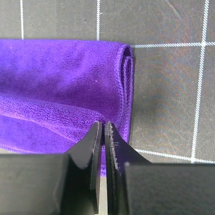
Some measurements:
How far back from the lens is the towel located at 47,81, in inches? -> About 9 inches
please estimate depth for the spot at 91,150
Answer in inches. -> About 4 inches
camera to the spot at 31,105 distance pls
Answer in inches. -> About 7 inches
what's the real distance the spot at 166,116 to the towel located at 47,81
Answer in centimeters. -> About 14 centimeters
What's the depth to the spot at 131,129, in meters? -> About 0.21 meters
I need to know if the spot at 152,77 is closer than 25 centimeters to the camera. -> Yep
